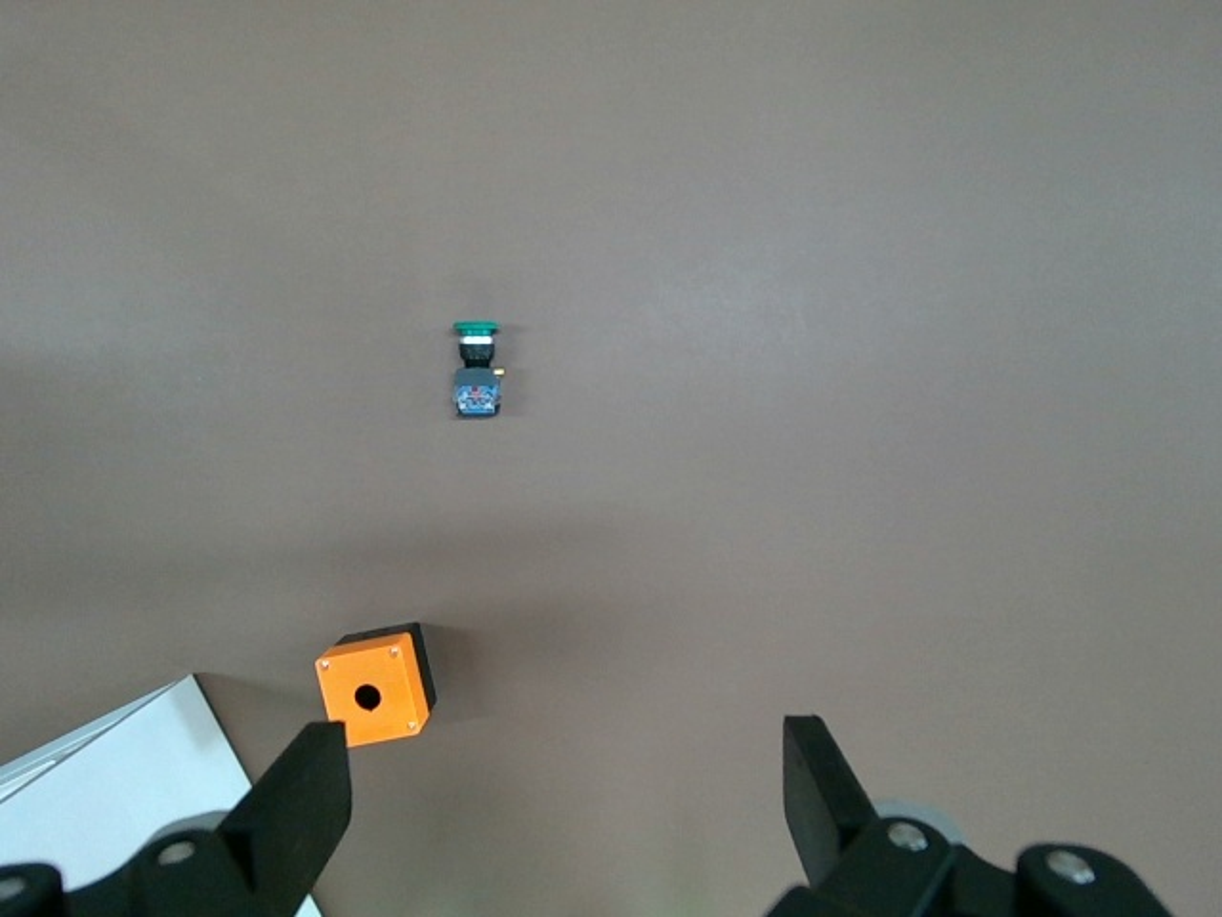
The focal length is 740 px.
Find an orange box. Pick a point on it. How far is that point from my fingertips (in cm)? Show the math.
Where the fingertips would meet: at (566, 730), depth ≈ 16.4 cm
Orange box: at (375, 679), depth ≈ 60.2 cm
Ahead = object depth - fingertip depth = 60.2 - 16.4 = 43.8 cm
Right of the fingertips ≈ -18.6 cm
Down from the fingertips ≈ 11.8 cm
Total distance = √(ahead² + right² + down²) = √(43.8² + (-18.6)² + 11.8²) = 49.0 cm
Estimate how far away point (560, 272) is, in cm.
63.5
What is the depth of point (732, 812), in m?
0.681
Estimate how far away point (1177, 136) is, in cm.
62.3
